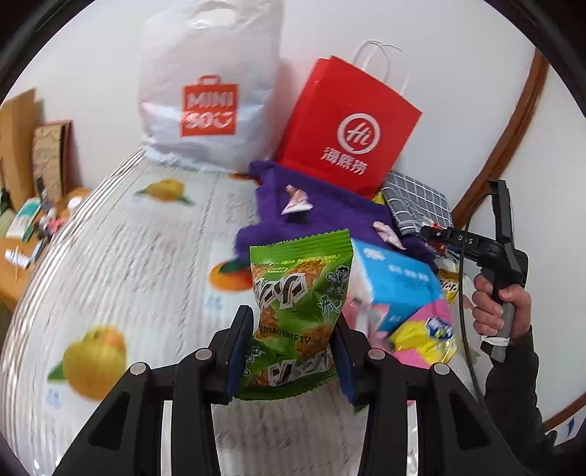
Looking at this photo, is the table at x=154, y=234 or point x=210, y=439 farther from where the picture was taken?
Options: point x=210, y=439 | the table at x=154, y=234
the table at x=154, y=234
In this picture, how far from the camera is the white Miniso bag at x=209, y=92?
Options: 14.5cm | 25.6cm
25.6cm
Which is further into the scene, the blue box at x=396, y=278 or the green snack packet at x=300, y=308?
Options: the green snack packet | the blue box
the blue box
what's the gap in depth from point x=241, y=434 to point x=214, y=255
Options: 23.0cm | 11.5cm
11.5cm
Range to point x=217, y=246?
Options: 44.0cm | 23.8cm
23.8cm
Depth of point x=391, y=186 from the viewer?
Options: 105.6cm | 50.5cm
50.5cm
